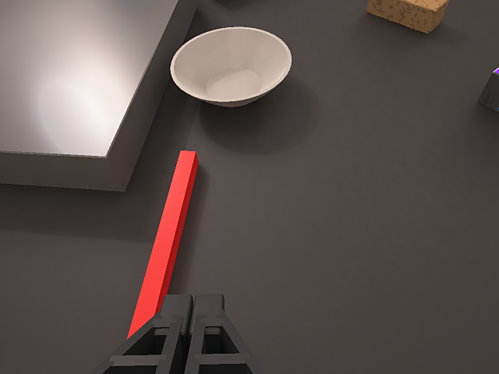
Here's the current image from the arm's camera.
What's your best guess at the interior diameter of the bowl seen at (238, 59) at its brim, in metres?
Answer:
0.09 m
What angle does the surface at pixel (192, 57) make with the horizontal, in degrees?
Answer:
49°
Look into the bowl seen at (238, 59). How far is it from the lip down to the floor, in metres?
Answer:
0.02 m
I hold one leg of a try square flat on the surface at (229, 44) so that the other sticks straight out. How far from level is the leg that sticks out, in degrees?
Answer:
42°
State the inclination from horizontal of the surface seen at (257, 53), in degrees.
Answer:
47°
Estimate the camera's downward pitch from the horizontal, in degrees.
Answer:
53°
